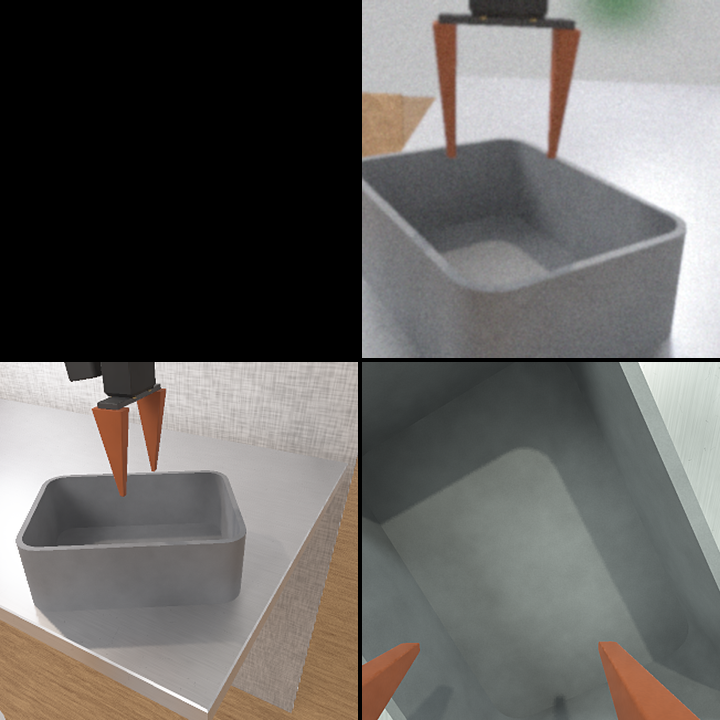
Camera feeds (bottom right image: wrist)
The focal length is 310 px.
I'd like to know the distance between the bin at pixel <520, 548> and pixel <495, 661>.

9.7 centimeters.

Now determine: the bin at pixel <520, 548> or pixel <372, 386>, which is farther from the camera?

The bin at pixel <520, 548>.

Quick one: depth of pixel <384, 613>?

18.6 centimeters.

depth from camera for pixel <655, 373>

21.4 centimeters.

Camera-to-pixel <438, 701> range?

19.2 centimeters.

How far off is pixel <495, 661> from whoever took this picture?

24.7 centimeters.

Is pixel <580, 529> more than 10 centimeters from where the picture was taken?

Yes.

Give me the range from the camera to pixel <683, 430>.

21.9 centimeters.

